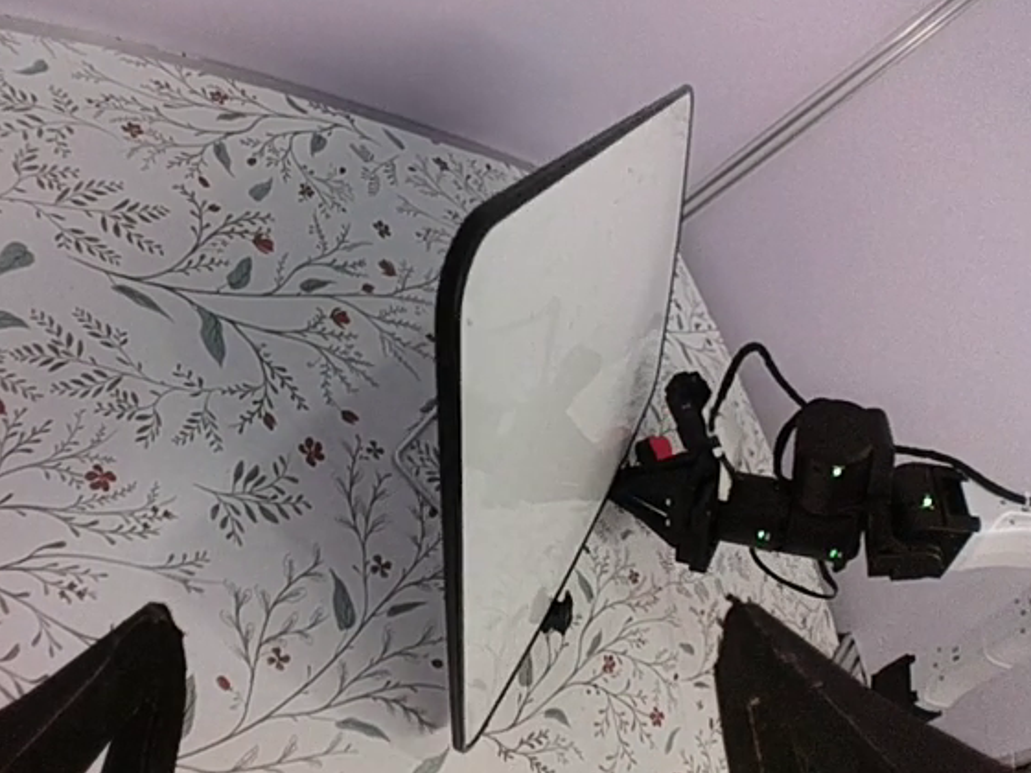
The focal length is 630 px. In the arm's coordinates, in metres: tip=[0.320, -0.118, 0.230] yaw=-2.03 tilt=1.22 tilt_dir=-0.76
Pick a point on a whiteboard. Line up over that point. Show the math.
Whiteboard: at (555, 286)
Spot straight below the gripper: (144, 683)
Error right in the image ≈ 0.063 m
Error up in the image ≈ 0.128 m
Image right, in the arm's axes = (cos(yaw), sin(yaw)) = (cos(-2.03), sin(-2.03)) = (-0.443, -0.896)
Image up, in the arm's axes = (-sin(yaw), cos(yaw)) = (0.896, -0.443)
Move = error right × image right + error up × image up = 0.063 × (-0.443, -0.896) + 0.128 × (0.896, -0.443) = (0.087, -0.113) m
Target = tip + move = (0.320, -0.118) + (0.087, -0.113) = (0.407, -0.231) m
Length of the move = √(0.087² + (-0.113)²) = 0.143 m
Already lined up (within 0.02 m)? 0.143 ≥ 0.02, so no
